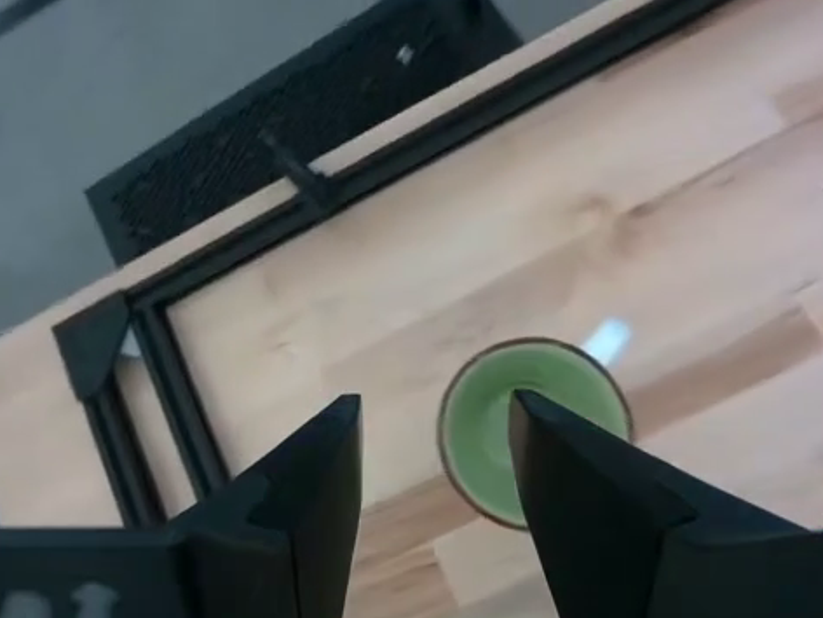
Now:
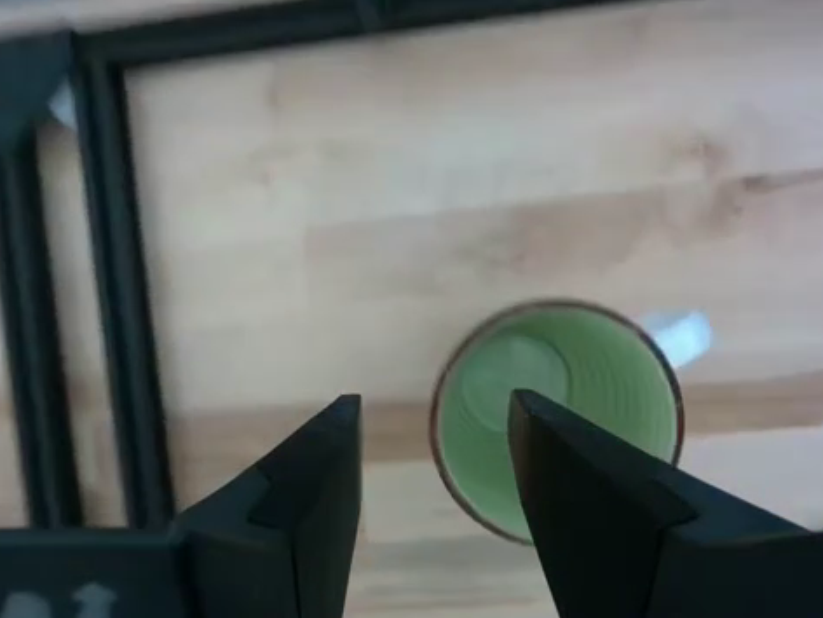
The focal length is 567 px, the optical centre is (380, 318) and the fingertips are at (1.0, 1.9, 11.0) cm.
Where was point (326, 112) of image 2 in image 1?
[310, 283]
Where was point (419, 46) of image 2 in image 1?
[358, 216]
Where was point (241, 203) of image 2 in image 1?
[269, 368]
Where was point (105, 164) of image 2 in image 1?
[168, 375]
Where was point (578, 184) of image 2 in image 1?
[509, 262]
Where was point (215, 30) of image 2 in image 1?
[218, 257]
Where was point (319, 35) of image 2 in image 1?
[288, 234]
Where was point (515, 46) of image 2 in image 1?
[427, 190]
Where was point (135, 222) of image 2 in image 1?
[199, 409]
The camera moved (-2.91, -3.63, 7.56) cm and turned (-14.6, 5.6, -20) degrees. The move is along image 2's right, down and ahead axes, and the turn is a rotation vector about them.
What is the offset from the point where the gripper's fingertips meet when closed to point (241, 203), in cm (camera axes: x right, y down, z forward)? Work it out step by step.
In image 1: (269, 368)
Lens distortion: small
Without the rotation = (269, 368) rotated by (14.6, -5.6, 20) degrees = (223, 172)
Disparity in y = 172 - 203 = -31 px
Pixels from centre = 172 - 318 = -146 px
Depth = (focal length * move down - pixels from centre * move ahead) / disparity = (567 * (-3.63) - (-146) * 7.56) / (-31) = (-2058.21 - (-1103.76)) / (-31) = -954.45 / (-31) = 30.8 cm
Right of the camera = (x - centre x) * depth / focal length = (241 - 380) * 30.8 / 567 = -7.6 cm
Down from the camera = (y - centre y) * depth / focal length = (203 - 318) * 30.8 / 567 = -6.2 cm
Offset = (right, down, depth) - fingertips = (-7.6, -6.2, 30.8) - (1.0, 1.9, 11.0) = (-8.6, -8.1, 19.8) cm
Between the fingers? no
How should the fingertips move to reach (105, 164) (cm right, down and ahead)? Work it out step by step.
In image 1: (168, 375)
Lens distortion: small
Without the rotation = (168, 375) rotated by (14.6, -5.6, 20) degrees = (116, 140)
Disparity in y = 140 - 164 = -24 px
Pixels from centre = 140 - 318 = -178 px
Depth = (focal length * move down - pixels from centre * move ahead) / disparity = (567 * (-3.63) - (-178) * 7.56) / (-24) = (-2058.21 - (-1345.68)) / (-24) = -712.53 / (-24) = 29.7 cm
Right of the camera: about -14.5 cm
Down from the camera: about -8.1 cm
Offset = (right, down, depth) - fingertips = (-14.5, -8.1, 29.7) - (1.0, 1.9, 11.0) = (-15.5, -10.0, 18.7) cm
Between the fingers? no
